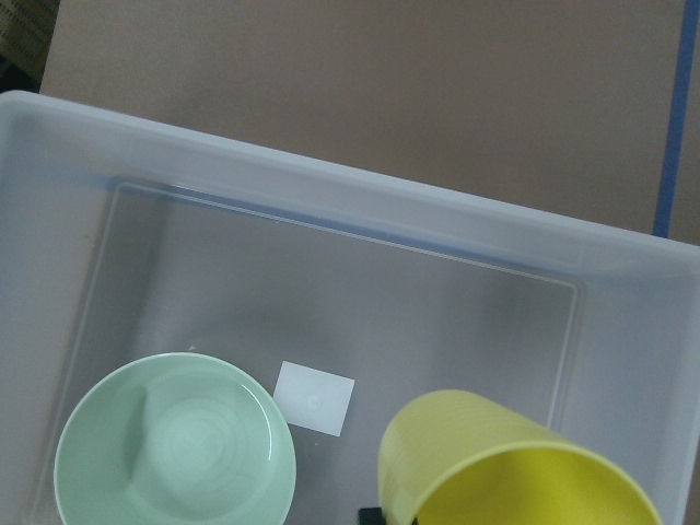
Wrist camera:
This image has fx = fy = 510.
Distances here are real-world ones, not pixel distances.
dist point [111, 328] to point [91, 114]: 14 centimetres
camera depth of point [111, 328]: 31 centimetres
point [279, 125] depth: 32 centimetres
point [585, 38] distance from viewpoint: 33 centimetres
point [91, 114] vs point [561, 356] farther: point [561, 356]
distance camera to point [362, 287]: 31 centimetres
